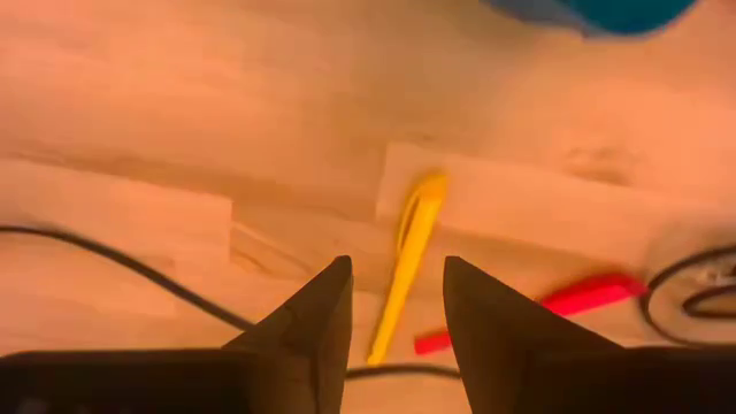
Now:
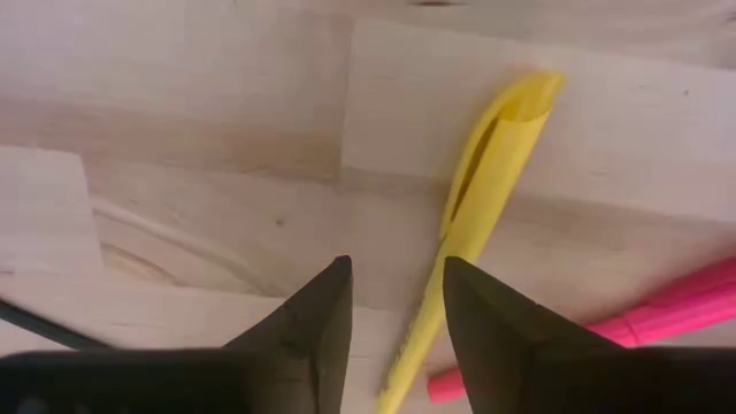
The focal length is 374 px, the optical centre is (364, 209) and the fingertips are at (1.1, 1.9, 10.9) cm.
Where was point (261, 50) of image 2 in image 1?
[337, 155]
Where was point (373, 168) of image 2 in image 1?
[391, 216]
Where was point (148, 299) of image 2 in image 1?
[250, 284]
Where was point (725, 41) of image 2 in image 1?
[569, 164]
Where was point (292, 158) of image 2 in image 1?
[348, 208]
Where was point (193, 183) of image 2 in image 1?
[292, 217]
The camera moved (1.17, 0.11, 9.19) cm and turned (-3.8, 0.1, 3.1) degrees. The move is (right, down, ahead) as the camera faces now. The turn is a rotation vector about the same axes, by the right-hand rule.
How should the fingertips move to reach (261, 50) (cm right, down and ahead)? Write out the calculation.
Match in image 1: (337, 155)
Lens distortion: small
Corrected for the turn = (337, 155) rotated by (3.8, -0.1, -3.1) degrees = (332, 131)
Shift in y = 131 - 50 = 81 px
Pixels from centre = 131 - 209 = -78 px
Depth = (focal length * move down - pixels from centre * move ahead) / shift = (374 * 0.11 - (-78) * 9.19) / 81 = (41.14 - (-716.82)) / 81 = 757.96 / 81 = 9.4 cm
Right of the camera = (x - centre x) * depth / focal length = (261 - 364) * 9.4 / 374 = -2.6 cm
Down from the camera = (y - centre y) * depth / focal length = (50 - 209) * 9.4 / 374 = -4.0 cm
From the fingertips = (right, down, depth) - fingertips = (-2.6, -4.0, 9.4) - (1.1, 1.9, 10.9) = (-3.7, -5.9, -1.5) cm
Between the fingers? no
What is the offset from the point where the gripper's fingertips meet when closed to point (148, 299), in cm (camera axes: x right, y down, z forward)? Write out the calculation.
Match in image 1: (250, 284)
Lens distortion: small
Corrected for the turn = (250, 284) rotated by (3.8, -0.1, -3.1) degrees = (254, 265)
Shift in x = 254 - 148 = 106 px
Pixels from centre = 254 - 364 = -110 px
Depth = (focal length * move right - pixels from centre * move ahead) / shift = (374 * 1.17 - (-110) * 9.19) / 106 = (437.58 - (-1010.9)) / 106 = 1448.48 / 106 = 13.7 cm
Right of the camera = (x - centre x) * depth / focal length = (148 - 364) * 13.7 / 374 = -7.9 cm
Down from the camera = (y - centre y) * depth / focal length = (299 - 209) * 13.7 / 374 = 3.3 cm
From the fingertips = (right, down, depth) - fingertips = (-7.9, 3.3, 13.7) - (1.1, 1.9, 10.9) = (-9.0, 1.4, 2.8) cm
Between the fingers? no
